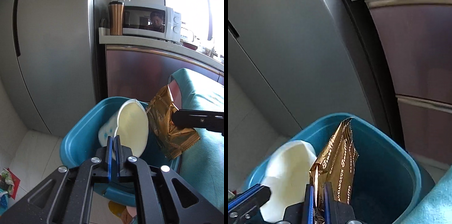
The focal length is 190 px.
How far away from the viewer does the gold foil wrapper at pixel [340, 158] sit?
14.6 cm
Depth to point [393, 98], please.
67.8 cm
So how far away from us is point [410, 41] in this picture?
45.1 cm
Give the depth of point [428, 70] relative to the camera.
48.4 cm
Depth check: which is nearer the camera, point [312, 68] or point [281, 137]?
Point [312, 68]
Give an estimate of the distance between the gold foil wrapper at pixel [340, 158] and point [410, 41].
42.3 cm
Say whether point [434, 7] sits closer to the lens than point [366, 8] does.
Yes
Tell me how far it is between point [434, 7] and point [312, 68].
41.6 cm
